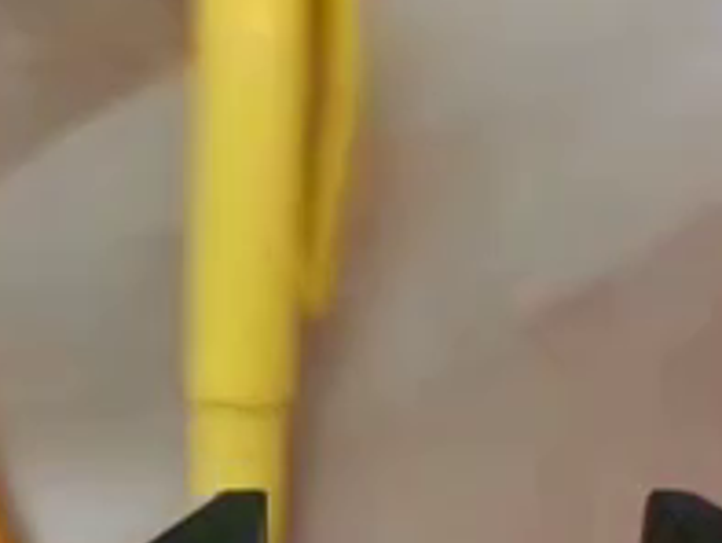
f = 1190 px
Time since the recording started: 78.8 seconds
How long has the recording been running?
78.8 seconds
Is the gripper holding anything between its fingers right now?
No, it doesn't appear to be
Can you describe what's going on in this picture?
A yellow pen or marker with a clip runs down the left side of a blurry close-up view. Behind it is a soft-focus surface in greyish and pinkish-brown tones. Two dark gripper tips show at the bottom edge, and a sliver of something orange is at the lower left.
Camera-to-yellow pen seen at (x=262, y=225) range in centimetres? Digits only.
12.9
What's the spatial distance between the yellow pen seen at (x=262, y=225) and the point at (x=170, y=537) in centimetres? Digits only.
4.5
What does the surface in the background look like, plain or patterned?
Blurry patches of grey and pinkish brown
